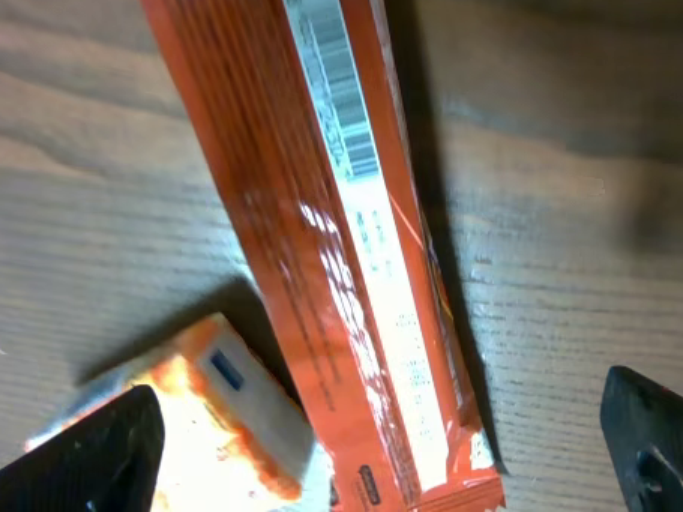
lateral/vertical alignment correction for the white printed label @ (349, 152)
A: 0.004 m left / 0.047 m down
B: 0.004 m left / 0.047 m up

B

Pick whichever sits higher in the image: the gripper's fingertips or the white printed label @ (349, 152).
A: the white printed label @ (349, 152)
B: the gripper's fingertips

A

